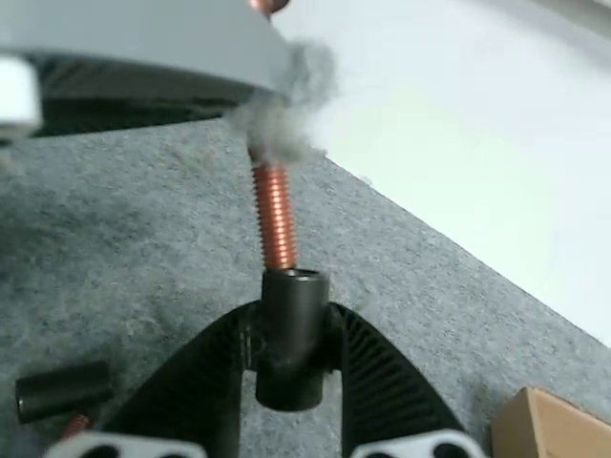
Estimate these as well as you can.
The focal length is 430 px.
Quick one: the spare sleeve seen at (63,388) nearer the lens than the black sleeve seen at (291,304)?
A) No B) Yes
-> A) No
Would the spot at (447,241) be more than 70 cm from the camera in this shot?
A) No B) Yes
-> A) No
